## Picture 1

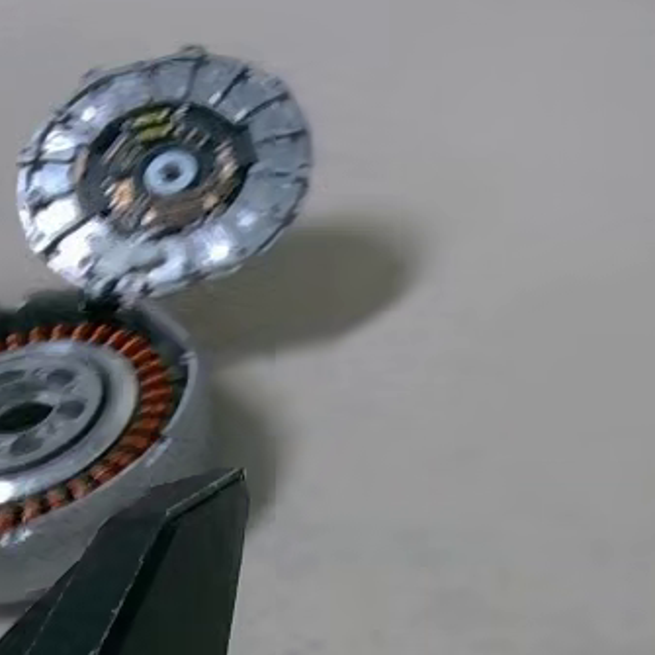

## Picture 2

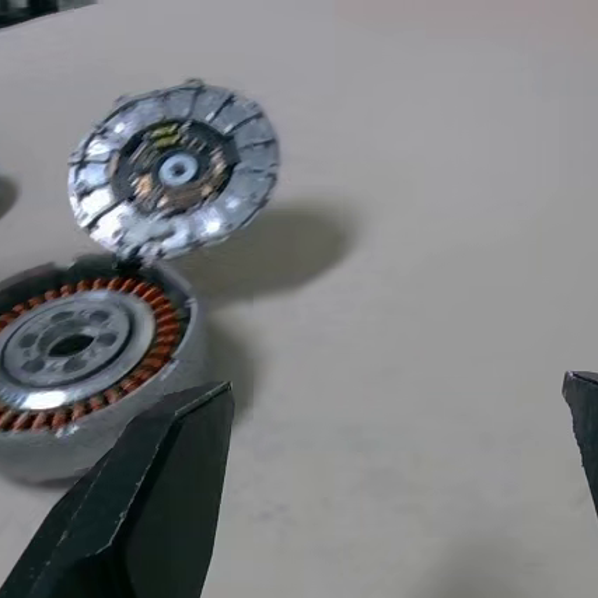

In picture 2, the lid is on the left.
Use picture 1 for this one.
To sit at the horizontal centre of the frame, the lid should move right.
